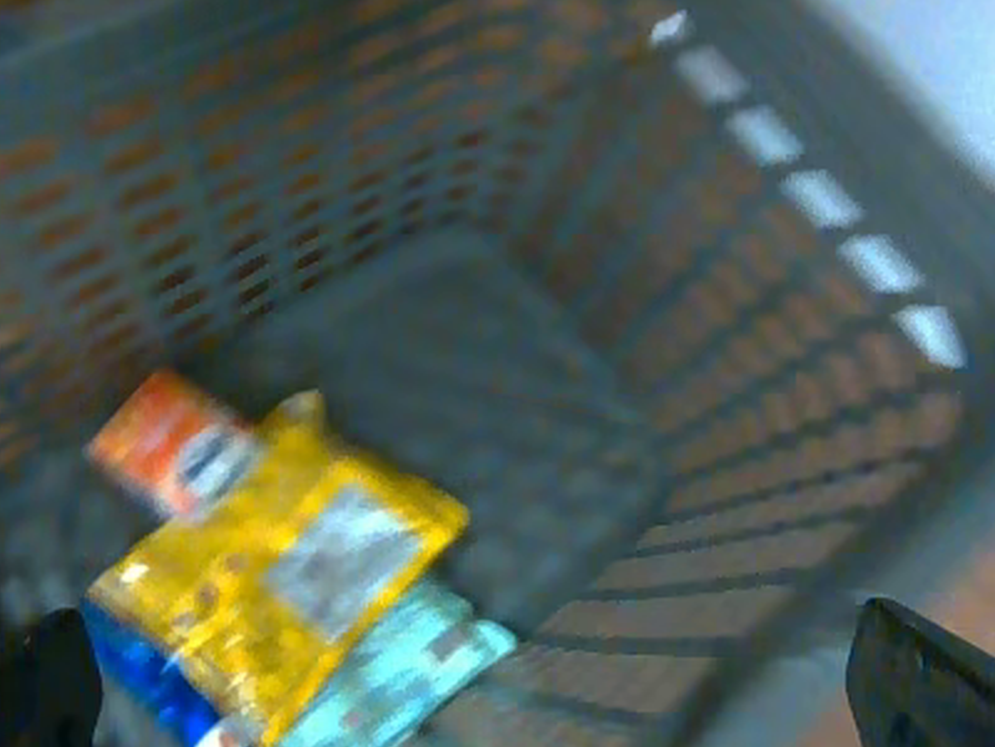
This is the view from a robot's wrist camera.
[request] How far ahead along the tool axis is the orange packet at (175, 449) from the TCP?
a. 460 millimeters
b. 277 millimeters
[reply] b. 277 millimeters
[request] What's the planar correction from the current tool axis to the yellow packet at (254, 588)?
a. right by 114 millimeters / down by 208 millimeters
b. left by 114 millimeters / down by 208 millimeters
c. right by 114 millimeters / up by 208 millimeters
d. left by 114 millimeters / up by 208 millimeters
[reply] b. left by 114 millimeters / down by 208 millimeters
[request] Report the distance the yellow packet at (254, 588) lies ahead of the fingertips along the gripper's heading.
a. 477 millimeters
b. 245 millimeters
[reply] b. 245 millimeters
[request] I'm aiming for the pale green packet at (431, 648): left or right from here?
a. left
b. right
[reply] a. left
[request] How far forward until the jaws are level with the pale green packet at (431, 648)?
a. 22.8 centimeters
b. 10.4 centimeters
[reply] a. 22.8 centimeters
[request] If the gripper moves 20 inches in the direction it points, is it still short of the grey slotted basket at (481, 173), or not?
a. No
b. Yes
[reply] a. No
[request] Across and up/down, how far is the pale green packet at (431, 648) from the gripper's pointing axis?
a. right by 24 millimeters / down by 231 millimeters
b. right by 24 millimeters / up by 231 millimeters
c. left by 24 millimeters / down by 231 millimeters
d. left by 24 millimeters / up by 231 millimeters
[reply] c. left by 24 millimeters / down by 231 millimeters
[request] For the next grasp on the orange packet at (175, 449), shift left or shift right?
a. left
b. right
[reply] a. left
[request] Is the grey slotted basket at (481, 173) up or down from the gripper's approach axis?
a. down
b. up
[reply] a. down
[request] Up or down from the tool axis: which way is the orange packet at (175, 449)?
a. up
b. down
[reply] b. down
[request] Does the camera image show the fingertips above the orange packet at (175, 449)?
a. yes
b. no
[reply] b. no
